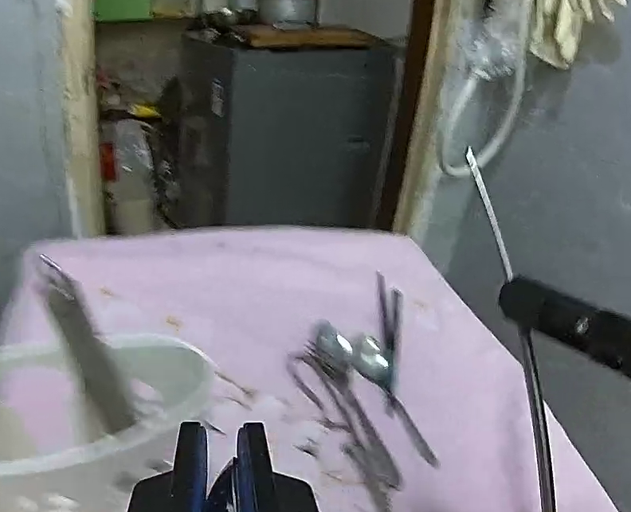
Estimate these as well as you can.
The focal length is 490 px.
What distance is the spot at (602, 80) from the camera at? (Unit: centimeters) 70.7 cm.
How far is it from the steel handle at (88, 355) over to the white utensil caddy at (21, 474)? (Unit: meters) 0.068 m.
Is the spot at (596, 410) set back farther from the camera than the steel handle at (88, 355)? Yes.
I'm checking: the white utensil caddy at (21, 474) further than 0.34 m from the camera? No.
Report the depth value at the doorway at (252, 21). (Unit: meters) 1.373 m.
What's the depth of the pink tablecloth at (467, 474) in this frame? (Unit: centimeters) 34.0 cm.
